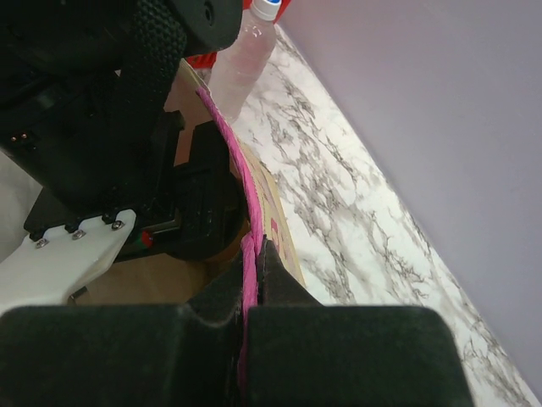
The estimated depth of the surface at column 503, row 124 from the camera is 47.6 cm.
The photo places the surface at column 393, row 246 at a depth of 58.3 cm.
Between the surface at column 124, row 19 and the surface at column 502, row 91, the lens is nearest to the surface at column 124, row 19.
Relative to the camera, the surface at column 66, row 119 sits at a depth of 13.3 cm.
The z-distance from the camera to the surface at column 347, row 114 is 67.3 cm.
The surface at column 419, row 202 sits 62.2 cm from the camera.
